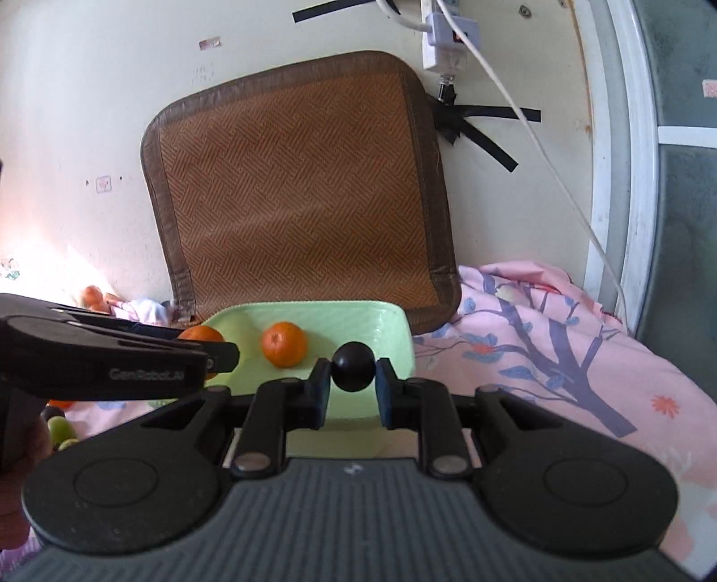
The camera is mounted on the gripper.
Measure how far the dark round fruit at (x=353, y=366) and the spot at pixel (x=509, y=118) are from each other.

I get 16.3 in.

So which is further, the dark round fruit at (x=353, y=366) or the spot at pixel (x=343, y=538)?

The dark round fruit at (x=353, y=366) is farther.

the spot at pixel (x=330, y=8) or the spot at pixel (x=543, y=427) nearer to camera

Looks like the spot at pixel (x=543, y=427).

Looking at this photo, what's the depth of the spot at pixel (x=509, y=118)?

Approximately 14.8 in.

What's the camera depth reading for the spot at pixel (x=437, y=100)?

It's about 14.3 in away.

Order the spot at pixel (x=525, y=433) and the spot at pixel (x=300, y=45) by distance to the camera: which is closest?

That would be the spot at pixel (x=525, y=433).

